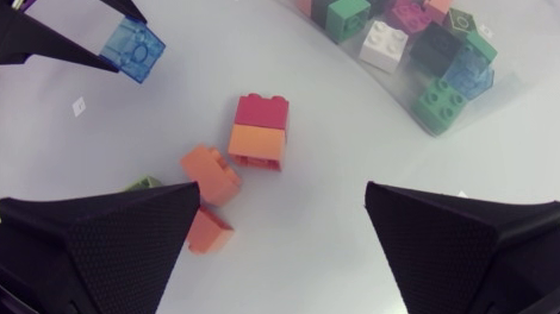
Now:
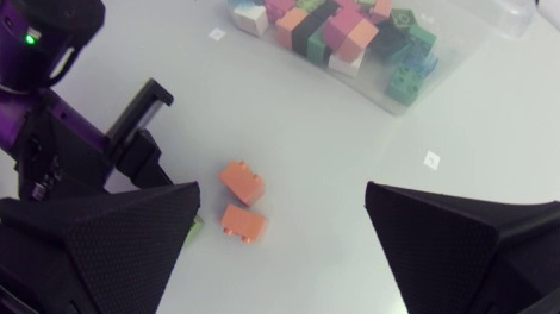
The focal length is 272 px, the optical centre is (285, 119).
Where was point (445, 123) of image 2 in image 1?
[485, 159]
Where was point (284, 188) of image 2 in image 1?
[265, 193]
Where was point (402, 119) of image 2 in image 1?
[437, 142]
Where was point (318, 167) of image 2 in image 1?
[316, 177]
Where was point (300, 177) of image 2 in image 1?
[289, 185]
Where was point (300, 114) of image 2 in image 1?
[311, 105]
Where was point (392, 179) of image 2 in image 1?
hidden
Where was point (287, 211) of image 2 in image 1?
[261, 223]
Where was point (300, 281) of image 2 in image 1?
[254, 313]
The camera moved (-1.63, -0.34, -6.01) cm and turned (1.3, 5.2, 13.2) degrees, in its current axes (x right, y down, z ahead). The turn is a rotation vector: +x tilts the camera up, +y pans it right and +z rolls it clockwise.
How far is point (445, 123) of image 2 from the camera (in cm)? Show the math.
Match in image 1: (485, 159)
Lens distortion: too large to triangulate
Depth: about 25.5 cm
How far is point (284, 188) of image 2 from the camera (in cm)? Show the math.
Match in image 1: (265, 193)
Lens distortion: small
Without the rotation = (265, 193) rotated by (-1.3, -5.2, -13.2) degrees = (258, 206)
Shift in x = 258 - 284 = -26 px
Pixels from centre = 258 - 285 = -27 px
Depth = (focal length * move right - pixels from centre * move ahead) / shift = (272 * (-1.63) - (-27) * (-6.01)) / (-26) = (-443.36 - 162.27) / (-26) = -605.63 / (-26) = 23.3 cm
